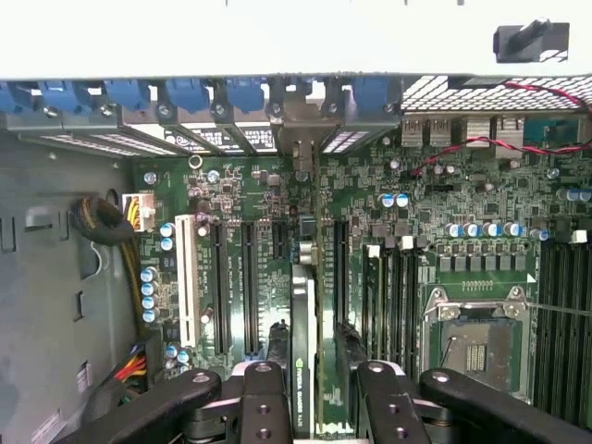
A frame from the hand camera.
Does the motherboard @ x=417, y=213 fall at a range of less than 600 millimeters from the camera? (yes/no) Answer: yes
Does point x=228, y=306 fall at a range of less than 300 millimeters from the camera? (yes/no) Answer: yes
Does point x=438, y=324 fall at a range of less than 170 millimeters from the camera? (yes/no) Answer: no
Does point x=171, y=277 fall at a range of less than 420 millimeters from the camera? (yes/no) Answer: yes
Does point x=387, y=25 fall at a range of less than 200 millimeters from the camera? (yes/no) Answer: yes
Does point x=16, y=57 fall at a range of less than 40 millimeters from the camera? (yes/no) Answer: no
